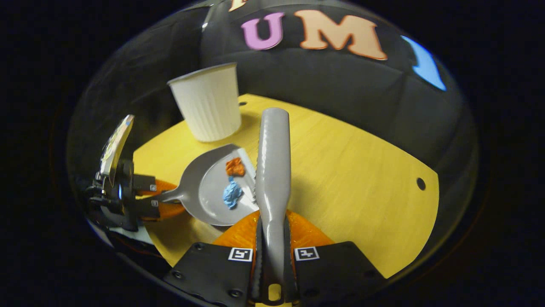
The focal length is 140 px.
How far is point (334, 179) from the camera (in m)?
0.257
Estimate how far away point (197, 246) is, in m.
0.066
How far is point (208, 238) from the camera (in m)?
0.196
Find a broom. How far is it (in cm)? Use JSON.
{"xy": [273, 170], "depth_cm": 12.2}
